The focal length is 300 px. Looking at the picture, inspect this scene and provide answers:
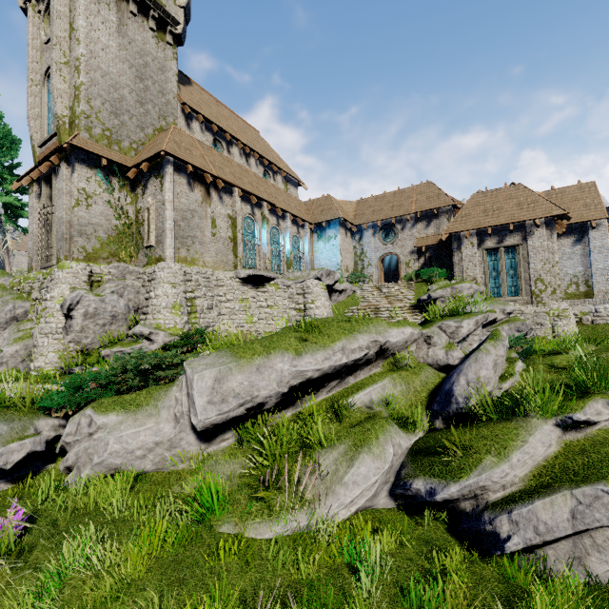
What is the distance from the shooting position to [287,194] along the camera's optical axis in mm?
28406

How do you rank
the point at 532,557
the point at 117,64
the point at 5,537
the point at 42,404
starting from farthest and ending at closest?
the point at 117,64, the point at 42,404, the point at 5,537, the point at 532,557

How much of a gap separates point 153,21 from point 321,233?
59.9 ft

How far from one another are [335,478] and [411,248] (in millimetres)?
23944

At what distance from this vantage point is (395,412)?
7027mm

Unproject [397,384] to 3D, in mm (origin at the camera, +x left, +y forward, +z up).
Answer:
(-2516, 8258, -2181)

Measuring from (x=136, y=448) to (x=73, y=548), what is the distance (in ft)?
7.54

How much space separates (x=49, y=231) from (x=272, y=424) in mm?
17975

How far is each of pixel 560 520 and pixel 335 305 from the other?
17882 mm

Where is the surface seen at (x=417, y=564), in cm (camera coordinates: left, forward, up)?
(-179, 482, -412)

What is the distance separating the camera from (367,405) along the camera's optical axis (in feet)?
25.5

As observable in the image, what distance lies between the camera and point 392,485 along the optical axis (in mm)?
6309

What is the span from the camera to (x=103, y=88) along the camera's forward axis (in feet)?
54.5

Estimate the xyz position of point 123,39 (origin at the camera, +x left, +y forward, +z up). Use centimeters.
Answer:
(1056, 1773, 1543)

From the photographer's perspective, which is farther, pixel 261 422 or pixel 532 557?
pixel 261 422

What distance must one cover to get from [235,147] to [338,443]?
25160 mm

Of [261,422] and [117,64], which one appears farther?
[117,64]

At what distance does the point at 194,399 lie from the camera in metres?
6.65

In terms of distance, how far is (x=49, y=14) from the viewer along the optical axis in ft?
57.8

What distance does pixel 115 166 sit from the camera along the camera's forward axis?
16672mm

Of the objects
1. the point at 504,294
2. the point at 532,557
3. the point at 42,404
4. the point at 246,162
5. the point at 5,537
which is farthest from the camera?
the point at 246,162

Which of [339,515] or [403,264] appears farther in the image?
[403,264]

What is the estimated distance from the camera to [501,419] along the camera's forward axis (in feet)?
19.6
